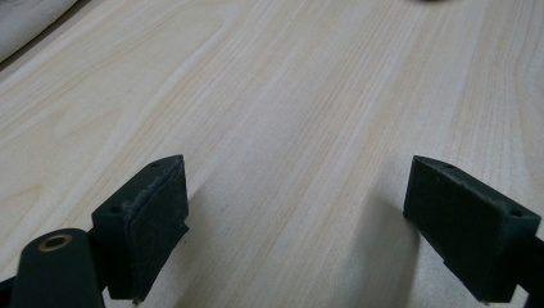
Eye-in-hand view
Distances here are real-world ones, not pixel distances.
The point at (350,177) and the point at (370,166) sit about one centimetre from each other.
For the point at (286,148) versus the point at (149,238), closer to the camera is the point at (149,238).
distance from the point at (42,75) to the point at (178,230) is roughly eleven centimetres
